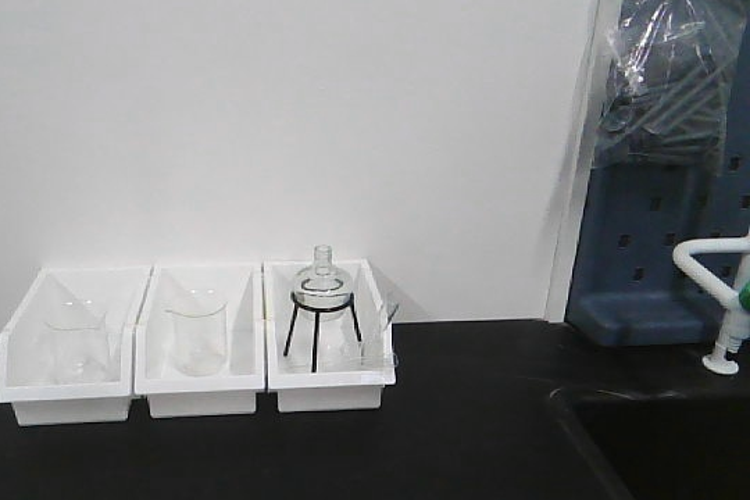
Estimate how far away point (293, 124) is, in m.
0.926
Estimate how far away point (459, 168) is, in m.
0.967
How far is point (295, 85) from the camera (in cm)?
90.2
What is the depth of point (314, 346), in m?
0.992
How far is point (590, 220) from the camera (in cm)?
99.0
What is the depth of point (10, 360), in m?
0.816
